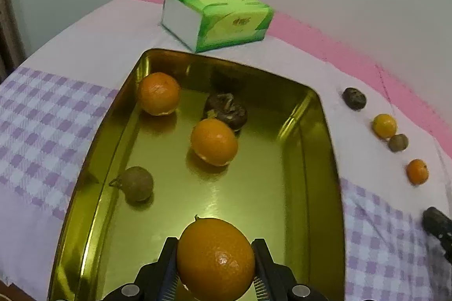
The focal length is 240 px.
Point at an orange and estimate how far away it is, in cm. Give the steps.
Pixel: (214, 255)
Opposite edges: (176, 259), (254, 263)
Apparent size = sqrt((254 - 176)^2 + (263 - 259)^2) = 78 px
Physical size: about 3.3 cm
Distance from the camera = focal length * physical size / apparent size = 240 * 3.3 / 78 = 10.2 cm
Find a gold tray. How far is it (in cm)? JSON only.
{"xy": [277, 191], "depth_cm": 21.2}
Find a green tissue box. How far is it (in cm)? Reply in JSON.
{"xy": [208, 19], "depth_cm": 24.2}
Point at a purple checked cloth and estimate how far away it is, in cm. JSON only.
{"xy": [7, 177], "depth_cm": 16.2}
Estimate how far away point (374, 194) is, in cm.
23.5
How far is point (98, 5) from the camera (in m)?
0.503
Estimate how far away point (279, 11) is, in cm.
42.7
